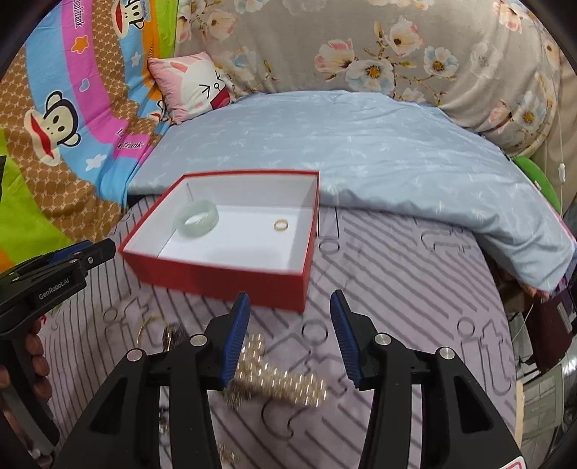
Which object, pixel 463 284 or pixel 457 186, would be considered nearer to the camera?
pixel 463 284

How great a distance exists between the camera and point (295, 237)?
0.30 metres

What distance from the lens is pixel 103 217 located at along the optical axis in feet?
1.25

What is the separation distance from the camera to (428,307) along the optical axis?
0.680 ft

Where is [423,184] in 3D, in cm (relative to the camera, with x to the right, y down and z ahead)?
(23.4, -10.1, 33.3)

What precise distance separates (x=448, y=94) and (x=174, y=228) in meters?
1.15

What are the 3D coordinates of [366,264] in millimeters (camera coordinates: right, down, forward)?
(92, 27, 259)

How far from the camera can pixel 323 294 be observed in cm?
23.5

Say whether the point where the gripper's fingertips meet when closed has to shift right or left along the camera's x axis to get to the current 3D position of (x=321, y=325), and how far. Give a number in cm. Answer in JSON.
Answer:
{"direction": "right", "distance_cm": 3.0}

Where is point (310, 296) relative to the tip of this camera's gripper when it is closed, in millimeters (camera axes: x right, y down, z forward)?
(21, 21, 107)

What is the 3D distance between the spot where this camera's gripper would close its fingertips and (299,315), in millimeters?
98

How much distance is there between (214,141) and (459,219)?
562 mm

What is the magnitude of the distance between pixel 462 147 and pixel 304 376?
77.0 cm

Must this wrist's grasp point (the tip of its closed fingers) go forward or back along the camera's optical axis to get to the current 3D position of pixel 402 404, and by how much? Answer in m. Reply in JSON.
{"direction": "back", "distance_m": 0.084}

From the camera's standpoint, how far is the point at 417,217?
0.32 metres

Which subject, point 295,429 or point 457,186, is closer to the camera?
point 295,429

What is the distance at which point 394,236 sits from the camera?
0.29 meters

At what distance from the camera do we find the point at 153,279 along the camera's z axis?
0.24 metres

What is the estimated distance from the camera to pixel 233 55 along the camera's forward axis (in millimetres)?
751

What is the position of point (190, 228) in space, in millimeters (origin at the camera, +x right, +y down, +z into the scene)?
(-145, -21, 305)

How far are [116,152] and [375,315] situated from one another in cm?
68.8

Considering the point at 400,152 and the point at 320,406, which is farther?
the point at 400,152

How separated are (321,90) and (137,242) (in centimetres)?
99.9

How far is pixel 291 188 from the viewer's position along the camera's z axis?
0.33 meters

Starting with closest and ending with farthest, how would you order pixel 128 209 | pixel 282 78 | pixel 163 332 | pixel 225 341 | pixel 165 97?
pixel 225 341
pixel 163 332
pixel 128 209
pixel 165 97
pixel 282 78

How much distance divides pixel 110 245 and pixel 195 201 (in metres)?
0.23

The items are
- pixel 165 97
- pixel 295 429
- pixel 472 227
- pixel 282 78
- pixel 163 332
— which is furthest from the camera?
pixel 282 78
